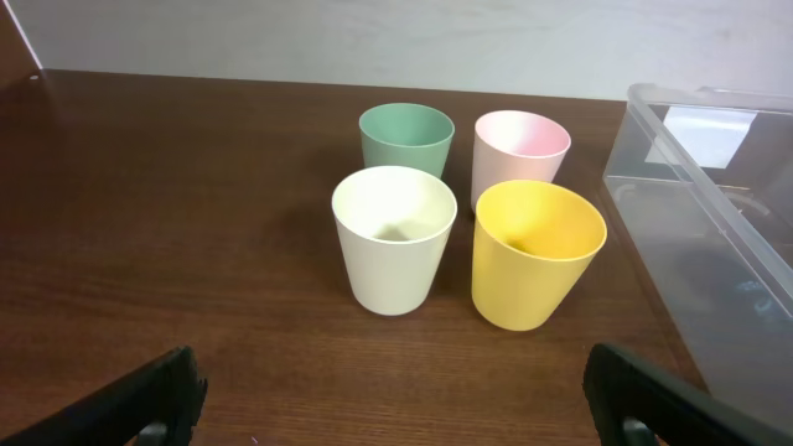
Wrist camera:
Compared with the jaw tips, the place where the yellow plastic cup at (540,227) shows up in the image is higher.
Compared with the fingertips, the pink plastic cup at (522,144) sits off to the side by 4 in right.
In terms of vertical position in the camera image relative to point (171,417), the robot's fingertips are further up.
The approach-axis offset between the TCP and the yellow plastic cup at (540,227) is 7 in.
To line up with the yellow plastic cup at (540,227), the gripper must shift right.
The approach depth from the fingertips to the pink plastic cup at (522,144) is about 11 in.
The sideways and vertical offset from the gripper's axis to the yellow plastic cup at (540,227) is 4 in right and 2 in down.
